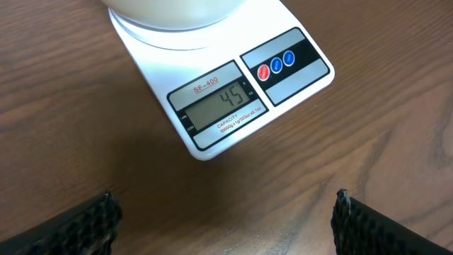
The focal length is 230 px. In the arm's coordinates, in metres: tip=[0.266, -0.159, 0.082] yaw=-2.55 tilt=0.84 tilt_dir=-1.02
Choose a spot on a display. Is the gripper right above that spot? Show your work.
Display: pixel (227, 99)
Going straight down, the gripper lands at: (220, 214)
Error right in the picture ≈ 0.002 m
Error up in the picture ≈ 0.089 m
Picture right, in the arm's axes = (cos(yaw), sin(yaw)) = (cos(-2.55), sin(-2.55)) = (-0.830, -0.558)
Picture up, in the arm's axes = (-sin(yaw), cos(yaw)) = (0.558, -0.830)
Move = error right × picture right + error up × picture up = 0.002 × (-0.830, -0.558) + 0.089 × (0.558, -0.830) = (0.048, -0.075) m
Goal = tip + move = (0.266, -0.159) + (0.048, -0.075) = (0.314, -0.234) m
Length of the move = √(0.048² + (-0.075)²) = 0.089 m
Lined up (within 0.02 m)? 0.089 ≥ 0.02, so no
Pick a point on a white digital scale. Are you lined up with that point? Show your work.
White digital scale: pixel (231, 71)
Going straight down, the gripper lands at: (220, 214)
Error right in the picture ≈ 0.006 m
Error up in the picture ≈ 0.114 m
Picture right, in the arm's axes = (cos(yaw), sin(yaw)) = (cos(-2.55), sin(-2.55)) = (-0.830, -0.558)
Picture up, in the arm's axes = (-sin(yaw), cos(yaw)) = (0.558, -0.830)
Move = error right × picture right + error up × picture up = 0.006 × (-0.830, -0.558) + 0.114 × (0.558, -0.830) = (0.059, -0.098) m
Goal = tip + move = (0.266, -0.159) + (0.059, -0.098) = (0.325, -0.257) m
Length of the move = √(0.059² + (-0.098)²) = 0.114 m
Lined up (within 0.02 m)? 0.114 ≥ 0.02, so no
